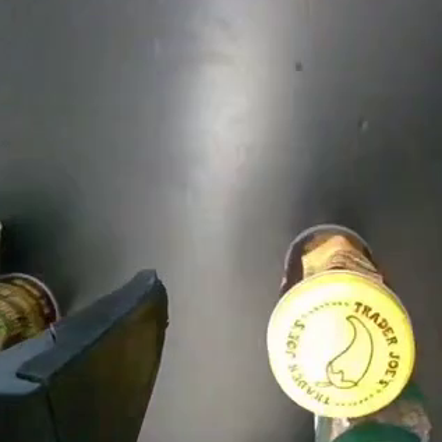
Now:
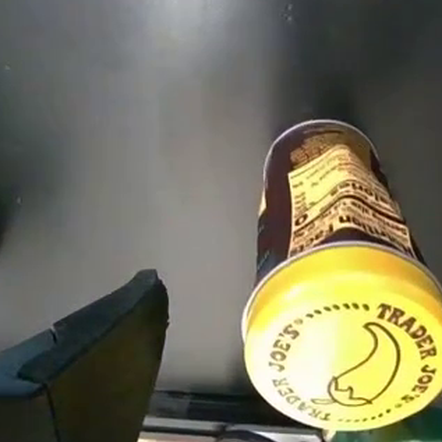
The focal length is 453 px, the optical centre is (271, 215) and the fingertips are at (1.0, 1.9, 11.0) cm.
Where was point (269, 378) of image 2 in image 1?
[286, 364]
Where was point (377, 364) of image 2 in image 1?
[357, 349]
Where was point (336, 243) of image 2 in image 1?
[330, 271]
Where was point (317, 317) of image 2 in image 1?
[315, 312]
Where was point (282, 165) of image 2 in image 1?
[299, 253]
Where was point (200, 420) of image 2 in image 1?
out of view
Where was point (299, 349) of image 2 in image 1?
[304, 338]
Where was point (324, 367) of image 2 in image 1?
[322, 353]
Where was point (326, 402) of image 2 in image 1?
[326, 385]
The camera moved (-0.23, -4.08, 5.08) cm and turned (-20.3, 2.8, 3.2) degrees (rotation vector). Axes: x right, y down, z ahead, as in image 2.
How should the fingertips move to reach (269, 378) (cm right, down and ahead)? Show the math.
In image 1: (286, 364)
Lens distortion: small
With the camera's turn undone = (286, 364) rotated by (20.3, -2.8, -3.2) degrees = (267, 198)
Parallax in y = 198 − 378 = -180 px
Pixels from centre = 198 − 215 = -17 px
Depth = (focal length × move down − pixels from centre × move ahead) / parallax = (453 × (-4.08) − (-17) × 5.08) / (-180) = (-1848.24 − (-86.36)) / (-180) = -1761.88 / (-180) = 9.8 cm
Right of the camera = (x − centre x) × depth / focal length = (269 − 271) × 9.8 / 453 = 0.0 cm
Down from the camera = (y − centre y) × depth / focal length = (378 − 215) × 9.8 / 453 = 3.5 cm
Offset = (right, down, depth) − fingertips = (0.0, 3.5, 9.8) − (1.0, 1.9, 11.0) = (-1.0, 1.6, -1.2) cm
Is that point where the fingertips would close? maybe
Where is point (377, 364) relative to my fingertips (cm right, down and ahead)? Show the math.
In image 1: (357, 349)
Lens distortion: small
With the camera's turn undone = (357, 349) rotated by (20.3, -2.8, -3.2) degrees = (334, 180)
Parallax in y = 180 − 364 = -184 px
Pixels from centre = 180 − 215 = -35 px
Depth = (focal length × move down − pixels from centre × move ahead) / parallax = (453 × (-4.08) − (-35) × 5.08) / (-184) = (-1848.24 − (-177.8)) / (-184) = -1670.44 / (-184) = 9.1 cm
Right of the camera = (x − centre x) × depth / focal length = (377 − 271) × 9.1 / 453 = 2.1 cm
Down from the camera = (y − centre y) × depth / focal length = (364 − 215) × 9.1 / 453 = 3.0 cm
Offset = (right, down, depth) − fingertips = (2.1, 3.0, 9.1) − (1.0, 1.9, 11.0) = (1.1, 1.1, -1.9) cm
Is that point where the fingertips would close? yes
